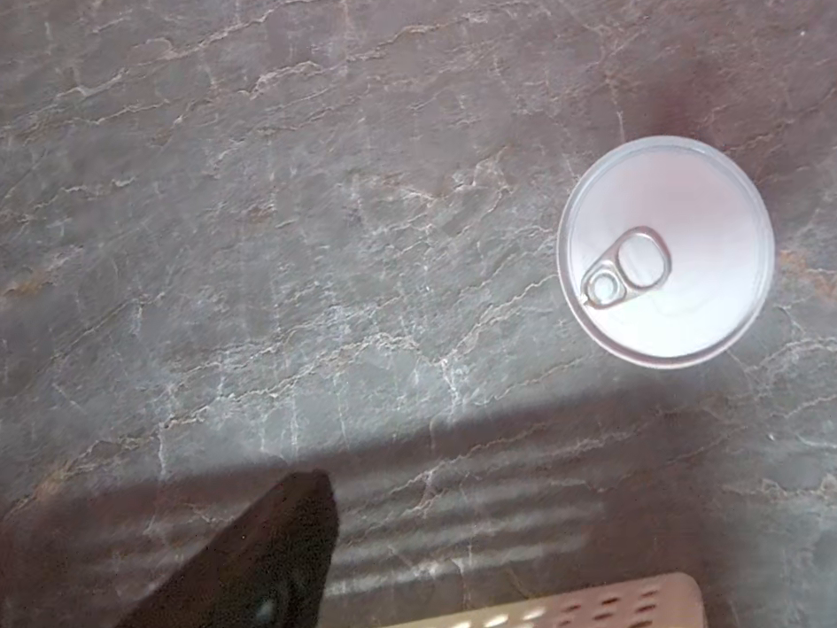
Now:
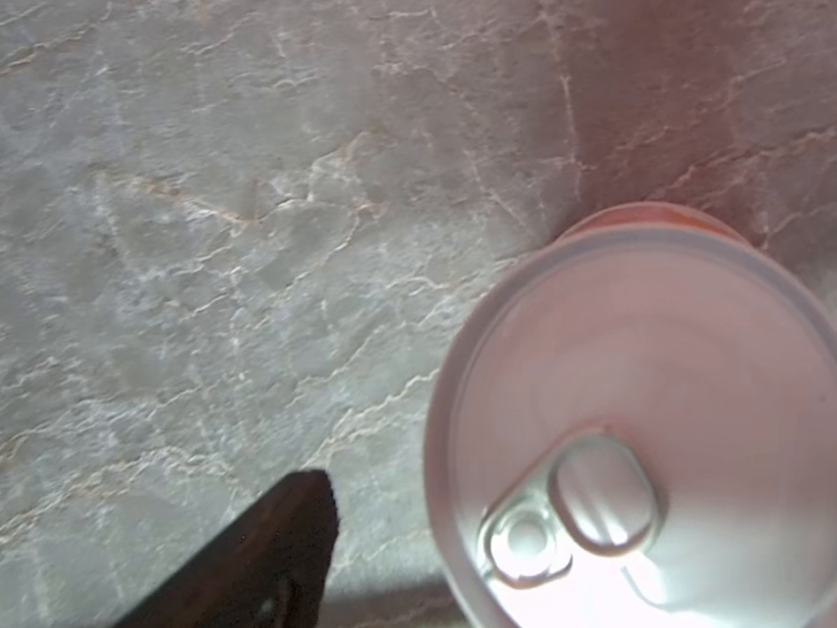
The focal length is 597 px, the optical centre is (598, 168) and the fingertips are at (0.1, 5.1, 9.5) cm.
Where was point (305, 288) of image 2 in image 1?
[468, 235]
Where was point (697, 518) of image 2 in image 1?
[686, 266]
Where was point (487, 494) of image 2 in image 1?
[585, 265]
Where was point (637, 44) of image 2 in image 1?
[659, 94]
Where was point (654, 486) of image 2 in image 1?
[665, 256]
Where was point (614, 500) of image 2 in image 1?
[645, 264]
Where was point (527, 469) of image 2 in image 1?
[604, 252]
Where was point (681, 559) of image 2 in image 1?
[679, 290]
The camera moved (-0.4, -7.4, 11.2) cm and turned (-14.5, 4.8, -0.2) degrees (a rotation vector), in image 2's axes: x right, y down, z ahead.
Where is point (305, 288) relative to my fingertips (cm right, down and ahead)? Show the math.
Match in image 1: (468, 235)
Lens distortion: small
With the camera's turn undone = (468, 235) rotated by (14.5, -4.8, 0.2) degrees = (414, 82)
Shift in y = 82 - 288 = -206 px
Pixels from centre = 82 - 168 = -86 px
Depth = (focal length × move down - pixels from centre × move ahead) / shift = (597 × (-7.4) - (-86) × 11.2) / (-206) = (-4417.8 - (-963.2)) / (-206) = -3454.6 / (-206) = 16.8 cm
Right of the camera ≈ -8.3 cm
Down from the camera ≈ 3.2 cm
Offset = (right, down, depth) - fingertips = (-8.3, 3.2, 16.8) - (0.1, 5.1, 9.5) = (-8.4, -1.9, 7.3) cm
Between the fingers? no
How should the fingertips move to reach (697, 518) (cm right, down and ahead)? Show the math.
Match in image 1: (686, 266)
Lens distortion: small
With the camera's turn undone = (686, 266) rotated by (14.5, -4.8, 0.2) degrees = (635, 114)
Shift in y = 114 - 518 = -404 px
Pixels from centre = 114 - 168 = -54 px
Depth = (focal length × move down - pixels from centre × move ahead) / shift = (597 × (-7.4) - (-54) × 11.2) / (-404) = (-4417.8 - (-604.8)) / (-404) = -3813 / (-404) = 9.4 cm
Right of the camera ≈ 1.6 cm
Down from the camera ≈ 5.2 cm
Offset = (right, down, depth) - fingertips = (1.6, 5.2, 9.4) - (0.1, 5.1, 9.5) = (1.5, 0.1, -0.1) cm
Between the fingers? yes
